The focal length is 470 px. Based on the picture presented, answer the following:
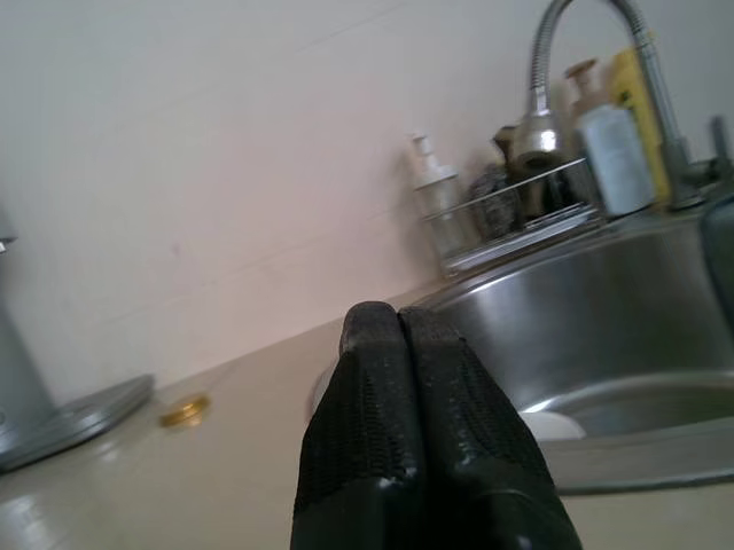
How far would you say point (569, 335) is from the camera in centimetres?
51.4

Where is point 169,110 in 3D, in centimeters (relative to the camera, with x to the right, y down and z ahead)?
(-27.1, -21.9, 62.4)

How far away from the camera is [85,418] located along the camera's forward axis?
0.491 meters

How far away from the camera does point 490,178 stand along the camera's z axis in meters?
0.564

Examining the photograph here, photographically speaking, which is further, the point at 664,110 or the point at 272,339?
the point at 272,339

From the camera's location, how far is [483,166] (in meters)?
0.615

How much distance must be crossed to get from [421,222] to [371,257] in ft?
0.268

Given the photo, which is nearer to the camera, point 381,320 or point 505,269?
point 381,320

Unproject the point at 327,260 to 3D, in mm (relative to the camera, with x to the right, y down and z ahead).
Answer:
(-59, -17, 635)

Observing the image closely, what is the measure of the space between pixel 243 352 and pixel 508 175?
1.372 ft

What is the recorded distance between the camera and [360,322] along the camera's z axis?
8.7cm

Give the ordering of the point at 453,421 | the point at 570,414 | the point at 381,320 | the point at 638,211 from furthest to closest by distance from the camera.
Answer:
the point at 638,211 > the point at 570,414 > the point at 381,320 > the point at 453,421

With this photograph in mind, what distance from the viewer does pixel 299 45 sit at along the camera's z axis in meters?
0.610

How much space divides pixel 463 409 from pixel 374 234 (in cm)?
57.0

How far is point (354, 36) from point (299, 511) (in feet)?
2.112

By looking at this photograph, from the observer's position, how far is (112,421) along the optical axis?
1.678 feet

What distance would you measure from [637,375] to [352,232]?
37.5cm

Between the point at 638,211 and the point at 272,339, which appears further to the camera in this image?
the point at 272,339

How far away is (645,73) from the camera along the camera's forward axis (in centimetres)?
49.9

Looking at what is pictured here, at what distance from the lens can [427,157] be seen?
57.8 centimetres

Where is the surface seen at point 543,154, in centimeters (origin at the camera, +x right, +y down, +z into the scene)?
(13.7, -9.5, 37.2)

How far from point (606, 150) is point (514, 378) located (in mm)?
293

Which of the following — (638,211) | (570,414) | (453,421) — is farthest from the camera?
(638,211)
